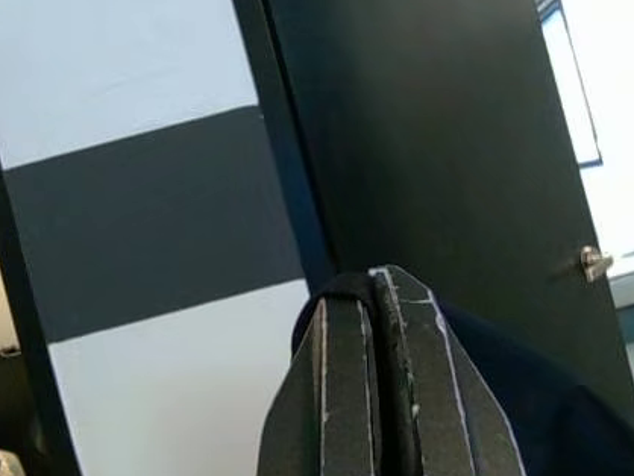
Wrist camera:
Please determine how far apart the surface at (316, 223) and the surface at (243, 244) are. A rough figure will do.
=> 9 cm
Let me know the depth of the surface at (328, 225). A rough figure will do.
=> 79 cm
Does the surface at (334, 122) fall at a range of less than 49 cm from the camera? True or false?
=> false
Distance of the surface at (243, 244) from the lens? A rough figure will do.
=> 73 cm
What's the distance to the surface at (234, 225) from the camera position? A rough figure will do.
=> 73 cm
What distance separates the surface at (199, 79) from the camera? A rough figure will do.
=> 73 cm
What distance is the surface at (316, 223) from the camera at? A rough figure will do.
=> 74 cm
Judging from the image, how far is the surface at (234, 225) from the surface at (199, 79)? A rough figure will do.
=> 18 cm
